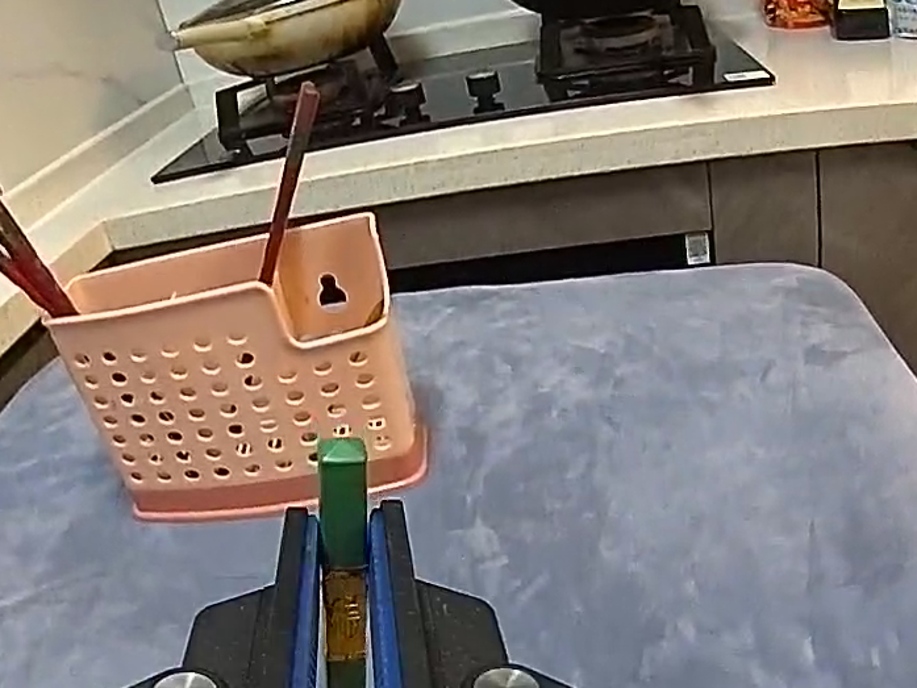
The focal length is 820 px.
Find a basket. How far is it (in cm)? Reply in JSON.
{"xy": [213, 378], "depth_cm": 42.9}
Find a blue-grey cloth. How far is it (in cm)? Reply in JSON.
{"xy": [711, 508], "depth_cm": 37.9}
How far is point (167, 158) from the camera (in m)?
1.128
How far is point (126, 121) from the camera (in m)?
1.236
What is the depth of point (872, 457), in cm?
36.7
